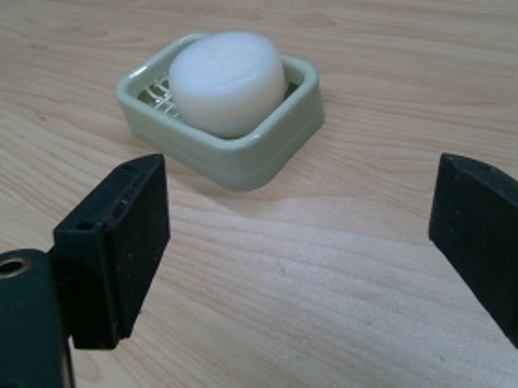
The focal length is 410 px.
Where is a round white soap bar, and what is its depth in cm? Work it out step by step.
Position in the image: (227, 84)
Opposite edges: (169, 84), (284, 84)
Size in pixels = 284 - 169 = 115 px
Physical size ≈ 6.4 cm
Distance from the camera = focal length × physical size / size in pixels = 410 × 6.4 / 115 = 22.8 cm
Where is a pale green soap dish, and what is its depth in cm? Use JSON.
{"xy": [242, 160], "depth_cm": 21.2}
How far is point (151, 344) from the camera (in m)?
0.179
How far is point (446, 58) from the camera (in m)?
0.275
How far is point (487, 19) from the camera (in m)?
0.297
